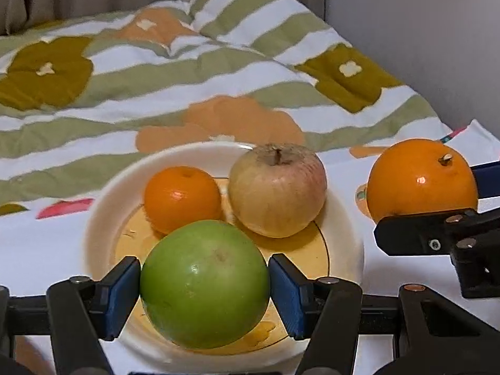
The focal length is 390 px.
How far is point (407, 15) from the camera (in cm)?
94.9
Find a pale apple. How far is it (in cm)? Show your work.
Pixel: (277, 195)
Edge pixels: (228, 191), (326, 191)
Span in pixels = 326 - 228 = 98 px
Physical span ≈ 7.1 cm
Distance = focal length · physical span / span in pixels = 390 · 7.1 / 98 = 28.3 cm
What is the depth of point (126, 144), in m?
0.670
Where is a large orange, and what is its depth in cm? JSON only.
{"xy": [420, 180], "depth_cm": 16.1}
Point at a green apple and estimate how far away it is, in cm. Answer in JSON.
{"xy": [203, 282], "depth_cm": 12.9}
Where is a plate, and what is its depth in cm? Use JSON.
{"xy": [99, 226], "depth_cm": 28.5}
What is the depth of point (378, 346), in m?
0.231
